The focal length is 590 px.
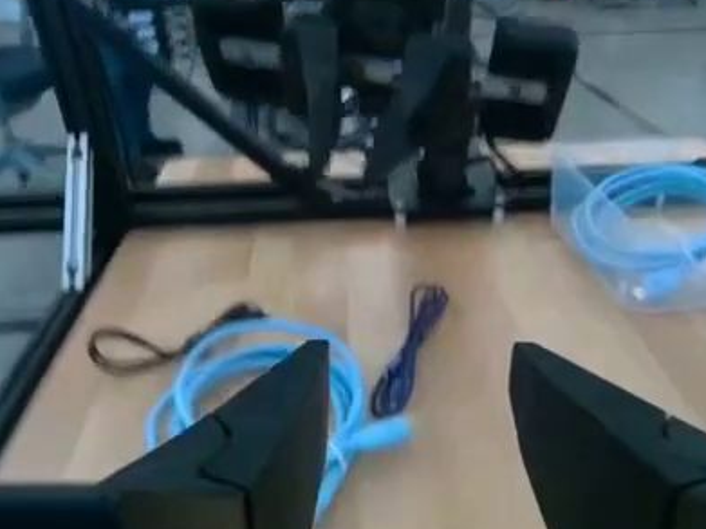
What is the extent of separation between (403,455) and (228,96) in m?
0.245

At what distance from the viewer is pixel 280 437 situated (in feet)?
0.226

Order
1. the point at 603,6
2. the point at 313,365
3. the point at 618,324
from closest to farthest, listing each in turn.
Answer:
the point at 313,365 → the point at 618,324 → the point at 603,6

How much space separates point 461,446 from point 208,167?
0.507m

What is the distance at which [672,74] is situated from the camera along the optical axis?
383.3 centimetres

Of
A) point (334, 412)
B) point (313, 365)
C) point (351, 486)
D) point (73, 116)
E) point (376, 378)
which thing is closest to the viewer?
point (313, 365)

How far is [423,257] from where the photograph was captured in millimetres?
577

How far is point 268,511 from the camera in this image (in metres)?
0.064

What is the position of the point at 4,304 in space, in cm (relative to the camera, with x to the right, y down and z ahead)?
(-31.4, 3.6, 53.7)

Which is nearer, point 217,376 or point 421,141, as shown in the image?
point 421,141

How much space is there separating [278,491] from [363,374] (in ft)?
1.244

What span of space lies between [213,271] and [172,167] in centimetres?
25.0

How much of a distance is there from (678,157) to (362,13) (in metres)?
0.607

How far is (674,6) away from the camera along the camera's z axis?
508.7 cm

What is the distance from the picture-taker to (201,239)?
0.622 meters

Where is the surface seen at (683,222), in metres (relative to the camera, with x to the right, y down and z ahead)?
(0.354, -0.044, 0.613)

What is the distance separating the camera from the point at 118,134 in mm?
602

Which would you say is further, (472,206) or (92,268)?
(472,206)

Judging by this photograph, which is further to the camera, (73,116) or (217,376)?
(73,116)

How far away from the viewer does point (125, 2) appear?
1786 mm

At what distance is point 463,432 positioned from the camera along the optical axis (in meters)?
0.392

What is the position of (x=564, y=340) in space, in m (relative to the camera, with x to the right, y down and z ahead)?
(0.170, 0.061, 0.466)

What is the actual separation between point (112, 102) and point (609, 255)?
0.492 m
